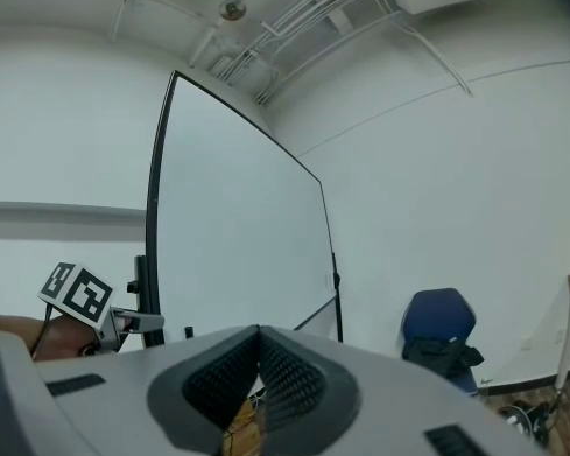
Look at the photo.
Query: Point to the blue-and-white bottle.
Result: I don't see any blue-and-white bottle in this image.
Query: Would the spot at pixel <141, 168> be farther from the viewpoint than the spot at pixel <282, 307>?
Result: yep
Query: I need the actual distance from the spot at pixel <177, 325> to the spot at pixel <403, 355>, not the on-screen one.
Result: About 1260 millimetres, straight-line.
Query: Need depth of the whiteboard from the camera.
Result: It's 500 millimetres away.
